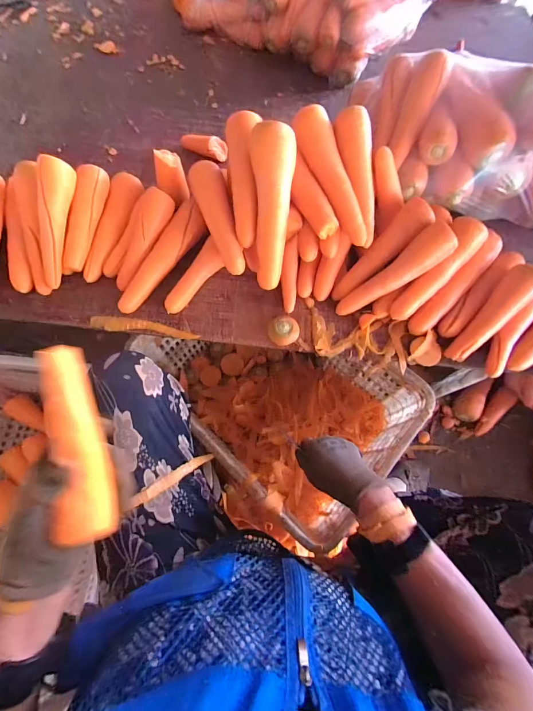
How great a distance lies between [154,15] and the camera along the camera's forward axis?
34.17 inches

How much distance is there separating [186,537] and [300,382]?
0.461 meters

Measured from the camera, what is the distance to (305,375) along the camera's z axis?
82.4 cm

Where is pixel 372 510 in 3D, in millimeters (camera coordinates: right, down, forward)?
(132, 193, 403)

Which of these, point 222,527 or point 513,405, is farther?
point 513,405

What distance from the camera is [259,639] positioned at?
0.909 feet

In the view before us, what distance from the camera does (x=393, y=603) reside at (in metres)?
0.401

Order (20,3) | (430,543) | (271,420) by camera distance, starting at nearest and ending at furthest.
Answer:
(430,543), (271,420), (20,3)

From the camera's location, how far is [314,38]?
0.718 m

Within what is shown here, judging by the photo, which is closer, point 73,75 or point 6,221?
point 6,221

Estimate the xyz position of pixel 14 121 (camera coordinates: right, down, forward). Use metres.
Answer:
(-0.551, -0.512, 0.709)

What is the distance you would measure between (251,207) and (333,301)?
0.694ft

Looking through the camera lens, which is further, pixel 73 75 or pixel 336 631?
pixel 73 75

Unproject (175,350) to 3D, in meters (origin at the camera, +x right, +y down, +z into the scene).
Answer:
(-0.217, -0.012, 0.769)

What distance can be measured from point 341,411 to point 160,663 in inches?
22.62

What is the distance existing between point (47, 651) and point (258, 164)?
2.020ft

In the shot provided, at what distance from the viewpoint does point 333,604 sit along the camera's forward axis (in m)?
0.329

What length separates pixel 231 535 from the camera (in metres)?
0.452

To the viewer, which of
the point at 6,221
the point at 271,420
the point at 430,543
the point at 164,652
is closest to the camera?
the point at 164,652

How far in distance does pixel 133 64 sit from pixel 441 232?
0.839 m

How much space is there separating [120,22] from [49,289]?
0.811 meters

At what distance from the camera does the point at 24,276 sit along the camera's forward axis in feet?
1.798

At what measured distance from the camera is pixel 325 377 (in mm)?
804
